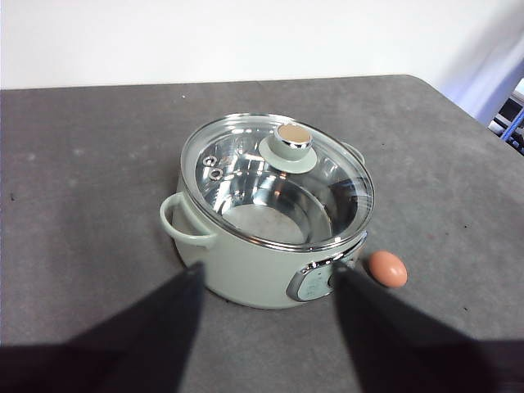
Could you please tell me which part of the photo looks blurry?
The lower part of the photo, where the dark gripper fingers are, looks blurry.

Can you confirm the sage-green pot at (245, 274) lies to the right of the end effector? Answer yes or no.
No

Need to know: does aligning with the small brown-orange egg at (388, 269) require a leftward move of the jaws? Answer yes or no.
No

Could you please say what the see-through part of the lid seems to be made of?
Clear glass

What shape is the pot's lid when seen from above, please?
Round

